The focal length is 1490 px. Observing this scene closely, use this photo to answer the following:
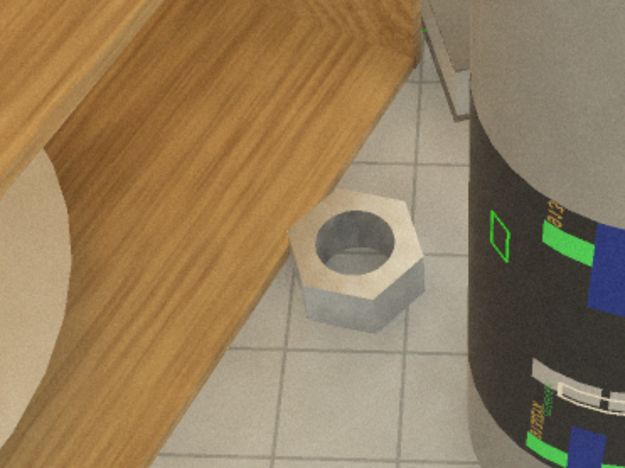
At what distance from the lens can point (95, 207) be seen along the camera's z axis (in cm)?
50.2

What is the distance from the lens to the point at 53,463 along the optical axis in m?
0.448

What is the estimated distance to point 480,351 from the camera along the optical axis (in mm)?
390

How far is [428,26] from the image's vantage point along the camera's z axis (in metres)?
0.538

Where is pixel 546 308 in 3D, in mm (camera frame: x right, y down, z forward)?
(53, 17, 337)

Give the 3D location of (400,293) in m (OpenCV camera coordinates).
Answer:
(0.027, 0.019, 0.466)

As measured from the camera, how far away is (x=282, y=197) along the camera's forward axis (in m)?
0.498

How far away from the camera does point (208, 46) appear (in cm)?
54.0

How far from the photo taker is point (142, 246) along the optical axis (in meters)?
0.491

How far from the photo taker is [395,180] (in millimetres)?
506

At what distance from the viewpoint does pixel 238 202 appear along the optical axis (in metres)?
0.499
